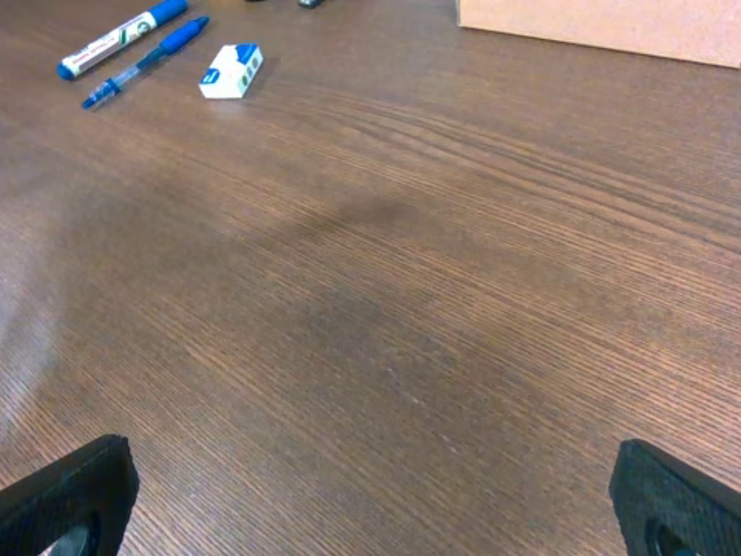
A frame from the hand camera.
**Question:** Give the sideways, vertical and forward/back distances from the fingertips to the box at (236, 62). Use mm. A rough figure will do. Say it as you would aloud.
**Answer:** One hundred ten millimetres left / sixty-one millimetres up / three hundred forty-seven millimetres forward.

